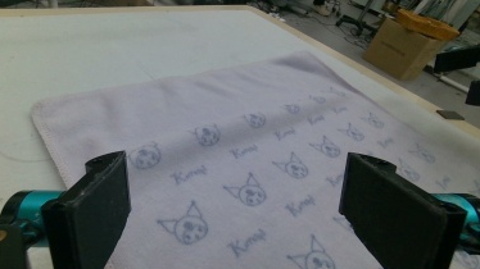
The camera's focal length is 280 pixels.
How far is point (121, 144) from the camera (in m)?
0.21
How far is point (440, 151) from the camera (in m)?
0.31
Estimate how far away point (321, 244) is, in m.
0.18
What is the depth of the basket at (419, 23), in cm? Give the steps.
Real size: about 45.6 cm
Edges: (397, 16), (455, 35)
Size in the image = sqrt((455 - 397)^2 + (35 - 16)^2) = 61 px
Distance = focal length * real size / size in the image = 280 * 45.6 / 61 = 209.3 cm
